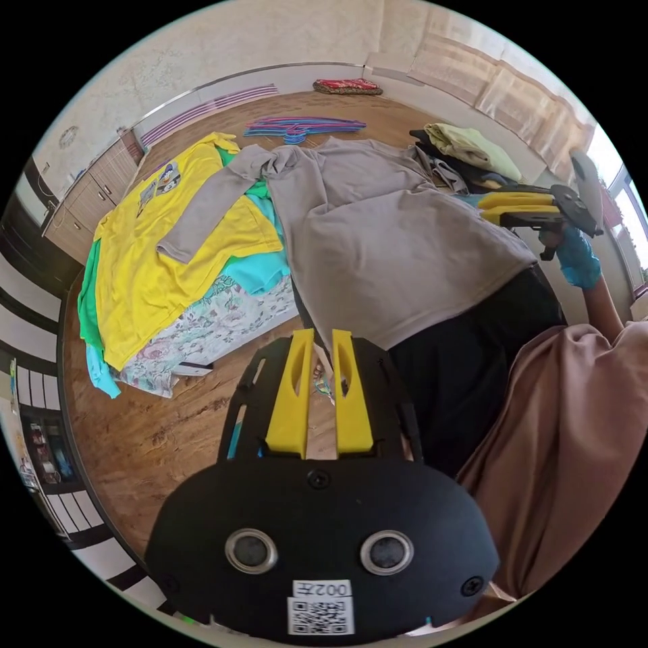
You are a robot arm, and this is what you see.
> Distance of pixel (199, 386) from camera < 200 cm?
Yes.
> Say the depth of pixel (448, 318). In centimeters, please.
The depth is 21.1 cm.
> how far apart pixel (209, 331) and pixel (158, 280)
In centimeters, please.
18.5 cm
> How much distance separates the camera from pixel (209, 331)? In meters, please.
Approximately 0.426 m.
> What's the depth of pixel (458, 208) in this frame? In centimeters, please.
Roughly 26.8 cm.
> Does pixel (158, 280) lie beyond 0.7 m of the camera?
No.
